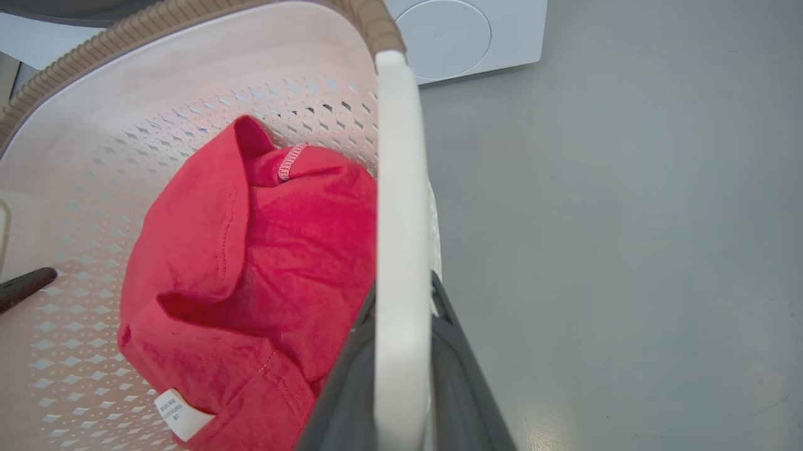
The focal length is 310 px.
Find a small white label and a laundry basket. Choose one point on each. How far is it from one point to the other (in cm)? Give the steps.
Small white label: at (185, 418), depth ≈ 15.8 cm
Laundry basket: at (293, 63), depth ≈ 14.5 cm
Difference in the image plane ≈ 19.1 cm
Depth difference = 15.8 - 14.5 = 1.3 cm
Total distance = √(difference in the image plane² + depth difference²) = √(19.1² + 1.3²) = 19.1 cm
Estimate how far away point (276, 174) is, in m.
0.186
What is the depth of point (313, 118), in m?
0.176
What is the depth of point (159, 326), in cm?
15.2
